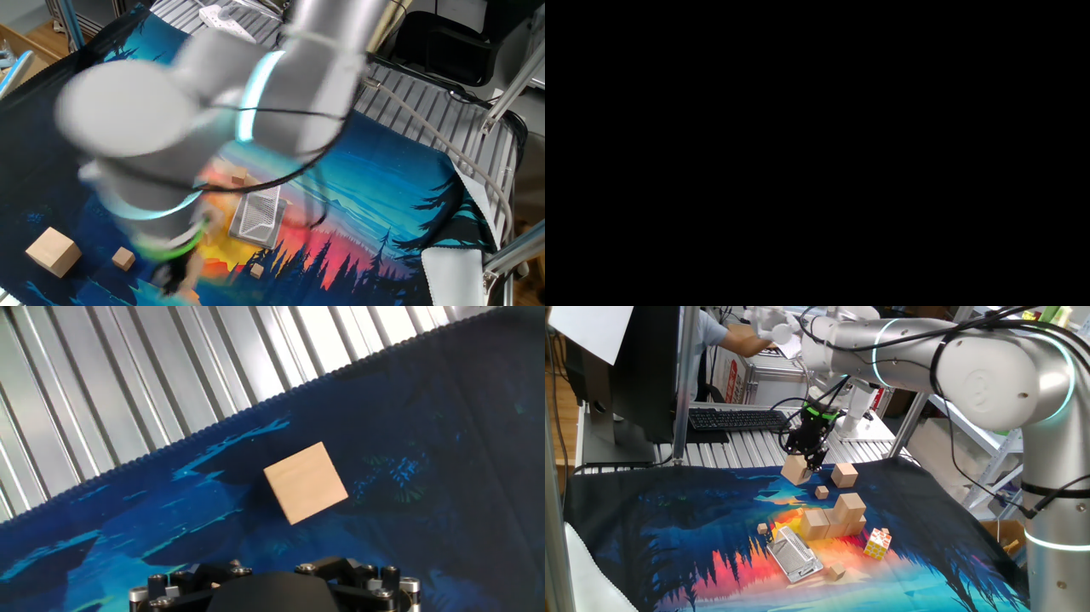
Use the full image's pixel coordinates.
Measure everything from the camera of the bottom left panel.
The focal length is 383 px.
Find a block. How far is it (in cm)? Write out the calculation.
Location: (306, 483)
Edges: (276, 498), (335, 469)
Span in pixels = sqrt((335 - 276)**2 + (498 - 469)**2) = 66 px
True span ~ 6.2 cm
Distance from the camera = focal length * true span / span in pixels = 383 * 6.2 / 66 = 36.0 cm
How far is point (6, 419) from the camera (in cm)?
40.9
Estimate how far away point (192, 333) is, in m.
0.421
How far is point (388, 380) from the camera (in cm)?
42.9
